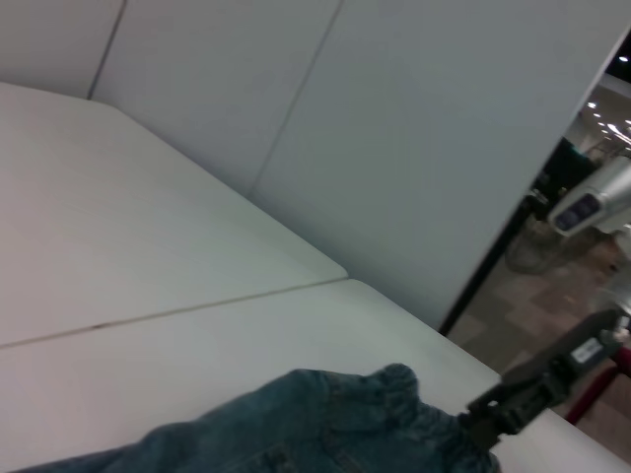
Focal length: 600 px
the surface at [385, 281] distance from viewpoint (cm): 89.3
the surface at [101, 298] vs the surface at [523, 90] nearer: surface at [101, 298]
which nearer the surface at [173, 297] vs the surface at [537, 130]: surface at [173, 297]
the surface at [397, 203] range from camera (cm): 87.1
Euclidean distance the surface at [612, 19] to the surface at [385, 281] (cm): 44.5
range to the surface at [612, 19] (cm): 72.7
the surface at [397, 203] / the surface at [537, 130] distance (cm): 20.9
